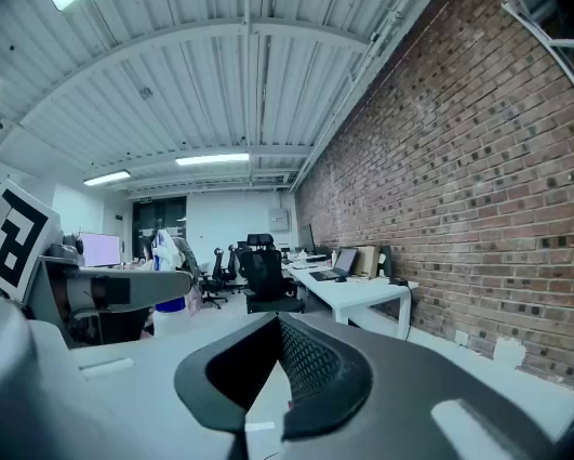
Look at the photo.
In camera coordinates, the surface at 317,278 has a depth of 137cm.
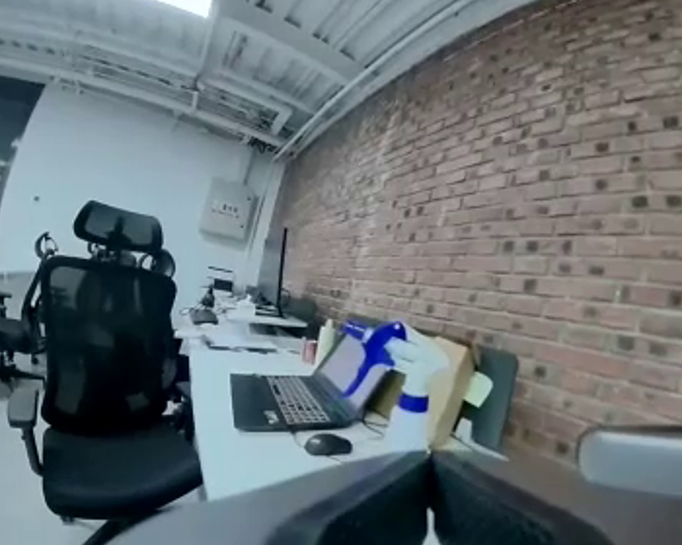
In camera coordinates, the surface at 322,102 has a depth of 275cm.
